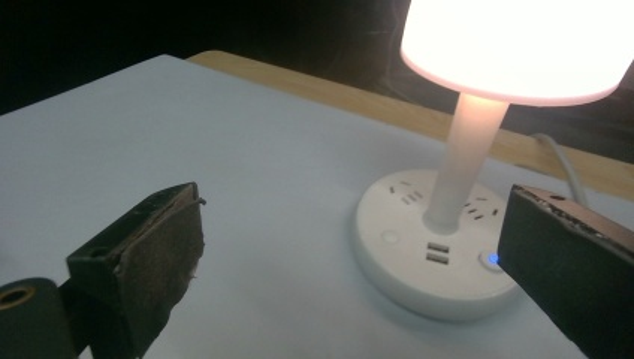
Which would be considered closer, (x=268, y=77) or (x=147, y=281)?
(x=147, y=281)

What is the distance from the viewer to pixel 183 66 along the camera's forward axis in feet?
1.63

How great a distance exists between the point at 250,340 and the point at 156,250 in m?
0.15

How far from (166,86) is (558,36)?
45.4cm

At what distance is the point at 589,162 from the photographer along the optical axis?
13.74 inches

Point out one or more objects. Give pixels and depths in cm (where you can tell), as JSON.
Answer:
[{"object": "shade", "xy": [515, 45], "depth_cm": 11.3}, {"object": "white cord", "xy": [561, 159]}, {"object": "blue light", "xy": [492, 259]}]

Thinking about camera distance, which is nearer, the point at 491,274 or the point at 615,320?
the point at 615,320

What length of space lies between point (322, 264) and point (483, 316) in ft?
0.35

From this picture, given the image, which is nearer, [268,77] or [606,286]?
[606,286]

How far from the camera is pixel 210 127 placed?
37.0cm

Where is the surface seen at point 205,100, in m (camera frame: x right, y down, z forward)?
(-0.142, -0.100, 0.415)

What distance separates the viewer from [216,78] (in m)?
0.47

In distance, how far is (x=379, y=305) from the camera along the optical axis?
0.21m

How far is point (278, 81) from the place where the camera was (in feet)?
1.62

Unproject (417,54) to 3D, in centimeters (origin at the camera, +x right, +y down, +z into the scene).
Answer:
(4.3, -5.3, 13.9)

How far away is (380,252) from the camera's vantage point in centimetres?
20.6

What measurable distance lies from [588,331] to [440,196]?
0.14 metres

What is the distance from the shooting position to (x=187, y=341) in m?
0.19
